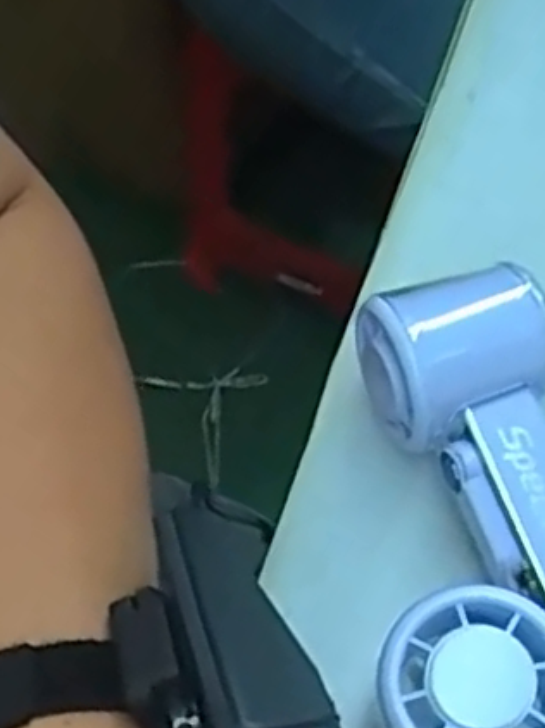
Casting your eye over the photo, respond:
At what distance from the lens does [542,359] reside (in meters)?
0.38

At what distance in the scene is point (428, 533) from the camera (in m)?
0.38

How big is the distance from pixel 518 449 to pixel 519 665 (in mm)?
84

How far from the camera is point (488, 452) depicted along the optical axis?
1.187 feet

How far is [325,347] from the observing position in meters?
1.27

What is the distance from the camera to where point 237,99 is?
4.130 feet

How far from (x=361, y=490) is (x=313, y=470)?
2.3 centimetres

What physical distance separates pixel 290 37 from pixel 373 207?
1.050 ft

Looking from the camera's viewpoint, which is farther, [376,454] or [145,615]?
[376,454]

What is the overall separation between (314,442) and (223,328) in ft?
3.08

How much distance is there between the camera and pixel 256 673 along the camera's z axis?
248mm

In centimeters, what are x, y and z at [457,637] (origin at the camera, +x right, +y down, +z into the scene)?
(5.4, 8.0, 30.6)

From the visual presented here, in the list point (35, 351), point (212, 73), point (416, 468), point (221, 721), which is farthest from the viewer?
point (212, 73)

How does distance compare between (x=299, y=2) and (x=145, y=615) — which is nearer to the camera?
(x=145, y=615)

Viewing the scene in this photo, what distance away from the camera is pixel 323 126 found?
3.803 feet

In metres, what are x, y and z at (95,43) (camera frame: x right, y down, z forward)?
(-0.212, -0.384, 1.375)

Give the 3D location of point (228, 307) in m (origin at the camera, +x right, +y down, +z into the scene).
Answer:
(-0.053, -0.066, 1.337)

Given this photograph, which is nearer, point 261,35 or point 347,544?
point 347,544

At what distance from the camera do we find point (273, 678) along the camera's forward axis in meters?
0.25

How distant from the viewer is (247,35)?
0.91m

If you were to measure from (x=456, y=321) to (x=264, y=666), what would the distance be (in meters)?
0.16

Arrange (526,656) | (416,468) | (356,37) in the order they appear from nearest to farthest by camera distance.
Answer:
1. (526,656)
2. (416,468)
3. (356,37)

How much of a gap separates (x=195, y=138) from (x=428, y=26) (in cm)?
52.0
